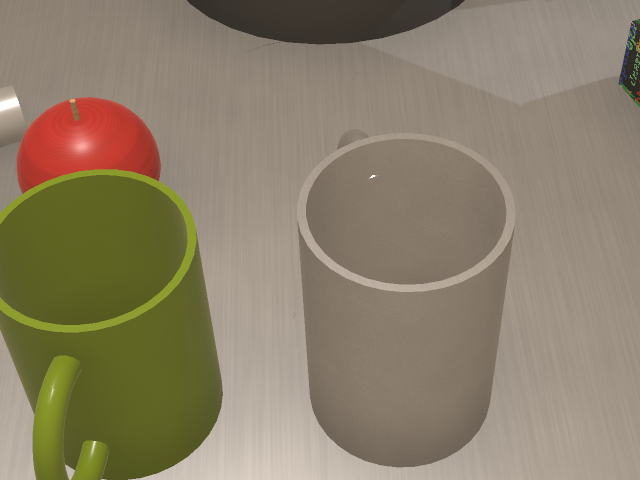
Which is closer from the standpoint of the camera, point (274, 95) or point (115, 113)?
point (115, 113)

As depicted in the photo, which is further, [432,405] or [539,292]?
[539,292]

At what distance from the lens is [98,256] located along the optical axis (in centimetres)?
44.3

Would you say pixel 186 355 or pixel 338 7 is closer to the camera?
pixel 186 355

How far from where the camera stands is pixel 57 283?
17.38 inches

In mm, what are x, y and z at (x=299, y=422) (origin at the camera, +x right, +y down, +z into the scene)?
(-8, 72, 448)

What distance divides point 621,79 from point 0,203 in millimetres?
310

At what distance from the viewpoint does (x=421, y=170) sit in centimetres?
41.1

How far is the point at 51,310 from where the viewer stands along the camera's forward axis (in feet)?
1.47

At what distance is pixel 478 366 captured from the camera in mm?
402

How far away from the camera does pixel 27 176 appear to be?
485mm

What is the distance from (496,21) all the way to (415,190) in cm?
22.6

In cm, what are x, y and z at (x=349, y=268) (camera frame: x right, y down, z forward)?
(1.2, 1.1, 44.4)

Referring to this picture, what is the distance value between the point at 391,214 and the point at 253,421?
0.325 ft

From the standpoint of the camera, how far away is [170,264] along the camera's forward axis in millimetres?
438

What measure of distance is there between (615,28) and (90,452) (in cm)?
36.2

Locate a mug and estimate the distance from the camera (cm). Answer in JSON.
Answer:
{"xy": [399, 339], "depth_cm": 37.3}

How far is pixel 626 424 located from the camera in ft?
1.45
